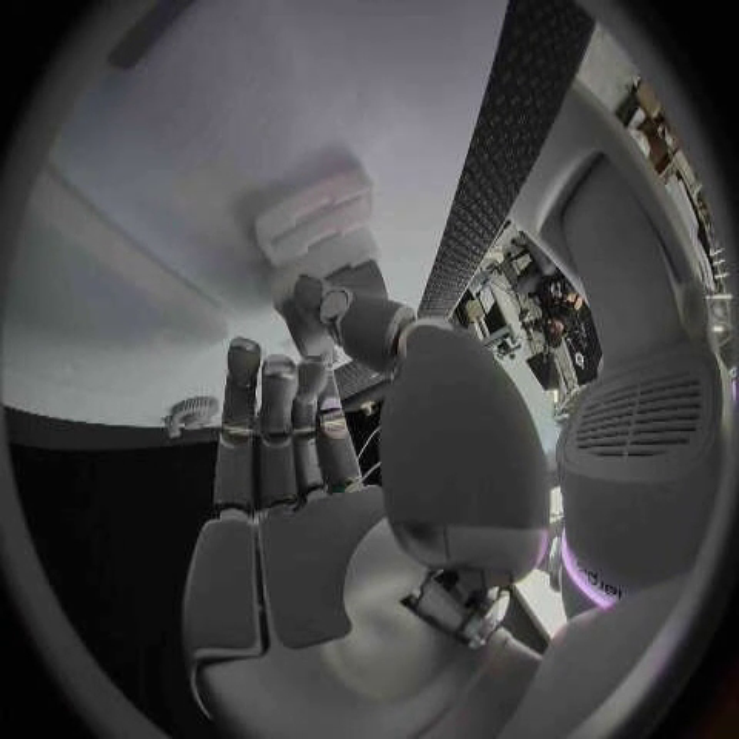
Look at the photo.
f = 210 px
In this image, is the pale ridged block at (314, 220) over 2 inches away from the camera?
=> Yep.
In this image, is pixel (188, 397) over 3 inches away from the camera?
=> Yep.
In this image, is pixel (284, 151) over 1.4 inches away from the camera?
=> Yep.
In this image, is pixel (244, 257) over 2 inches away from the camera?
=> Yep.
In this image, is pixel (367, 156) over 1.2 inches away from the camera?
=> Yep.
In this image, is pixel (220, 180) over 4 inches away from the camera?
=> Nope.
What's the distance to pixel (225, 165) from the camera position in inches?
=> 2.1 inches.
